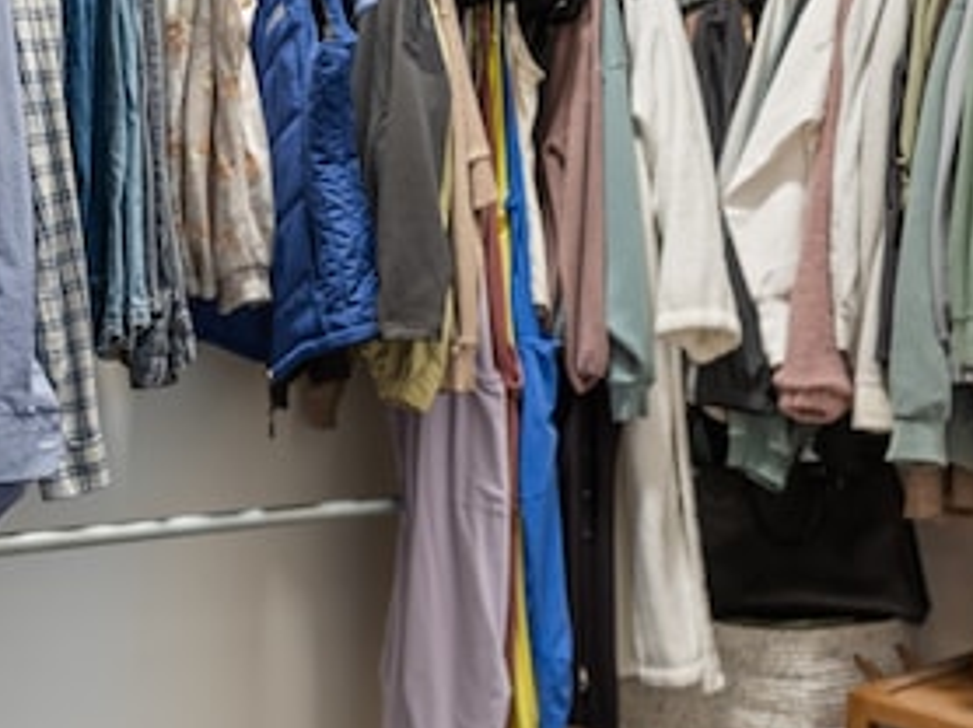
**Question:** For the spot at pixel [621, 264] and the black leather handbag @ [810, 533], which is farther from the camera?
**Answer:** black leather handbag @ [810, 533]

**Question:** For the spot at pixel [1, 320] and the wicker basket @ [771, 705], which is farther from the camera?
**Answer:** wicker basket @ [771, 705]

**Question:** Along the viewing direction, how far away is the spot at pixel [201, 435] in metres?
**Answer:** 1.78

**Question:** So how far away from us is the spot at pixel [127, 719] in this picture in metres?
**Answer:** 1.74

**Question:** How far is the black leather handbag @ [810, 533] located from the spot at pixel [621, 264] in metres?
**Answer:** 0.59

